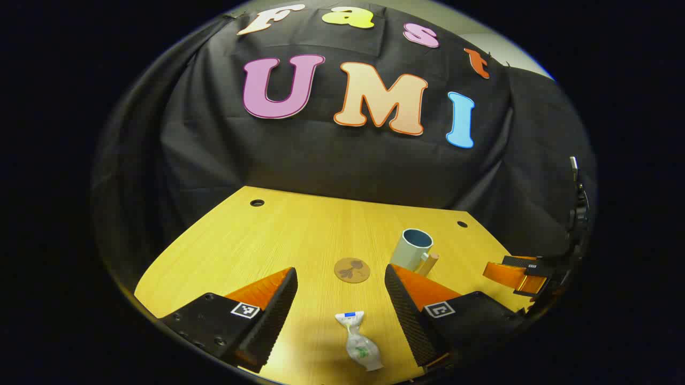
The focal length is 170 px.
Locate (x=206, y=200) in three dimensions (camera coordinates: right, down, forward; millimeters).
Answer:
(-626, 13, 601)

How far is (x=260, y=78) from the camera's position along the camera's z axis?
0.442 metres

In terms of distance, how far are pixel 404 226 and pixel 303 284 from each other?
1.319 ft

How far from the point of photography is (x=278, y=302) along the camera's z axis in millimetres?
83

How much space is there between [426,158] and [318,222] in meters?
0.518

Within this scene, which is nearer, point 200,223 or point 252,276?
point 252,276

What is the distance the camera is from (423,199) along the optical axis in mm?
731

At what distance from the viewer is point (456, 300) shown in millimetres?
65

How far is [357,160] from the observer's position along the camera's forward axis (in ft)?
2.098

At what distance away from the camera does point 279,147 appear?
1.975 feet

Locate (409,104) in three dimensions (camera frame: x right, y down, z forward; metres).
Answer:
(0.252, -0.405, 0.530)

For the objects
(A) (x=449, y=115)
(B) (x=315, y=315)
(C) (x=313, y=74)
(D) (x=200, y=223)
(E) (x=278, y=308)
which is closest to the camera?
(E) (x=278, y=308)

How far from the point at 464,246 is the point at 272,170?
79.4cm

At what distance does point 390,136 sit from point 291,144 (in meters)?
0.376

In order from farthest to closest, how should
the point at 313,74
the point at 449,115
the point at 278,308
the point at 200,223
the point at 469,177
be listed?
the point at 469,177
the point at 449,115
the point at 313,74
the point at 200,223
the point at 278,308

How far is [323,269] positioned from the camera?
33.7cm

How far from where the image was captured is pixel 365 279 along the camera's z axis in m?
0.323

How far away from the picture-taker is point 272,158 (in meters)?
0.622

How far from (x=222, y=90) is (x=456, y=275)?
1.092 meters

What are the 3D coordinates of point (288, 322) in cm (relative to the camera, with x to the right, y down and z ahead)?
(-9.1, 23.6, 20.1)

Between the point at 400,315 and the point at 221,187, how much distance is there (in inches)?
31.71

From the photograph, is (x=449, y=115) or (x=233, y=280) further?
(x=449, y=115)
